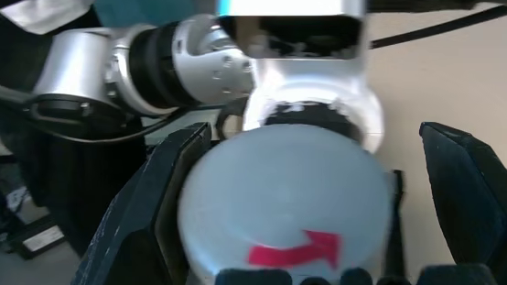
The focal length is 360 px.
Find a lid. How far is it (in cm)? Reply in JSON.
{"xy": [285, 198], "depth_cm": 9.0}
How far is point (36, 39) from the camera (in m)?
0.26
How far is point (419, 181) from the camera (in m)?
0.33
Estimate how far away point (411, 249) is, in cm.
27.6
